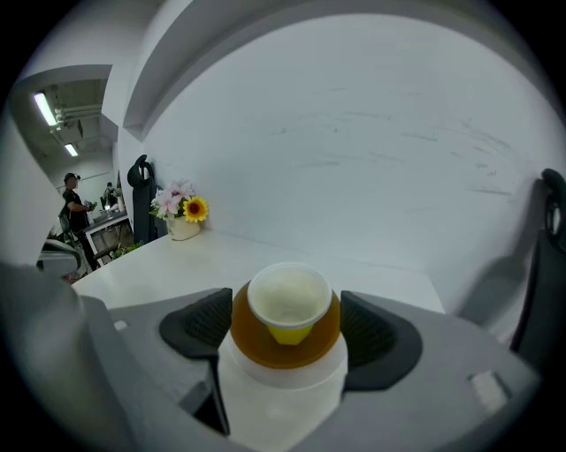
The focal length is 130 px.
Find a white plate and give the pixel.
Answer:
[281, 393]

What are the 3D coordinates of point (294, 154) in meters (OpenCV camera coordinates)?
(0.019, -0.139, 0.243)

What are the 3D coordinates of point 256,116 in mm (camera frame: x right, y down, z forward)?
(-63, -240, 245)

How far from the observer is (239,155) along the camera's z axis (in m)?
0.299

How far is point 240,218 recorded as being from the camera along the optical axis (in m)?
0.366

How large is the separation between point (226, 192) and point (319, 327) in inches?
14.69

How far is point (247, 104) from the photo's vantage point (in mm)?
241

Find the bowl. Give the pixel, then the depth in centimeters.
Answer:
[285,340], 9.3 centimeters

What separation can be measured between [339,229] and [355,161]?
0.129m

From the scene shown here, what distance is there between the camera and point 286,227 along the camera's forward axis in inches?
12.12

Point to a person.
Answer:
(75, 213)

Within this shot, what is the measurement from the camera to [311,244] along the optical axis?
29.3 centimetres

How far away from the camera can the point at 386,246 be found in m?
0.222

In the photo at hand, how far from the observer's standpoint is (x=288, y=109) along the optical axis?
213 mm

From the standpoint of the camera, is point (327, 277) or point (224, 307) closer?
point (224, 307)

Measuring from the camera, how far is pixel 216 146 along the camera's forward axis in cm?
32.1

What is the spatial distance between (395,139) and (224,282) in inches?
15.25

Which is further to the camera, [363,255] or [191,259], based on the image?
[191,259]

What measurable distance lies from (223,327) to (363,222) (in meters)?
0.256

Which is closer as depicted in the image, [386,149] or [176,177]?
[386,149]
